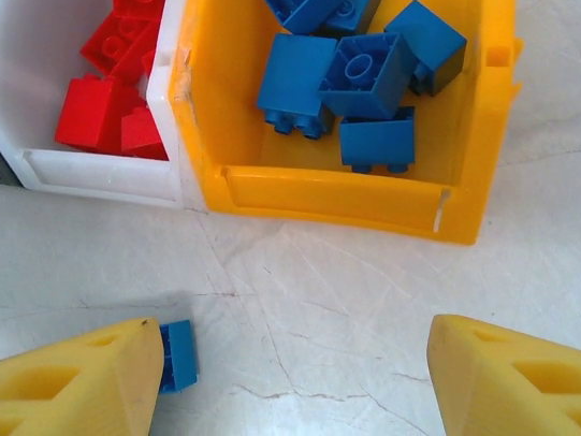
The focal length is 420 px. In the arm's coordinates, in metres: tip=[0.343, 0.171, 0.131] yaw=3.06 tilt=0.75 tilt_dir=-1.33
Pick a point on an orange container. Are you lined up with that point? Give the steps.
Orange container: at (324, 194)
Going straight down, the gripper lands at: (363, 310)
Gap right in the picture: about -0.008 m
Gap up in the picture: about 0.049 m
Picture right, in the arm's axes = (cos(yaw), sin(yaw)) = (cos(3.06), sin(3.06)) = (-0.997, 0.082)
Picture up, in the arm's axes = (-sin(yaw), cos(yaw)) = (-0.082, -0.997)
Move = gap right * picture right + gap up * picture up = -0.008 * (-0.997, 0.082) + 0.049 * (-0.082, -0.997) = (0.004, -0.050) m
Goal = tip + move = (0.343, 0.171) + (0.004, -0.050) = (0.347, 0.121) m
Distance to move = sqrt(0.004^2 + (-0.050)^2) = 0.050 m
Lined up (within 0.02 m)? 0.050 >= 0.02, so no
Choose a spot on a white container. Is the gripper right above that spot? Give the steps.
White container: at (89, 184)
Going straight down, the gripper lands at: (363, 310)
Gap right in the picture: about -0.136 m
Gap up in the picture: about 0.064 m
Picture right, in the arm's axes = (cos(yaw), sin(yaw)) = (cos(3.06), sin(3.06)) = (-0.997, 0.082)
Picture up, in the arm's axes = (-sin(yaw), cos(yaw)) = (-0.082, -0.997)
Move = gap right * picture right + gap up * picture up = -0.136 * (-0.997, 0.082) + 0.064 * (-0.082, -0.997) = (0.130, -0.075) m
Goal = tip + move = (0.343, 0.171) + (0.130, -0.075) = (0.473, 0.096) m
Distance to move = sqrt(0.130^2 + (-0.075)^2) = 0.150 m
Lined up (within 0.02 m)? 0.150 >= 0.02, so no
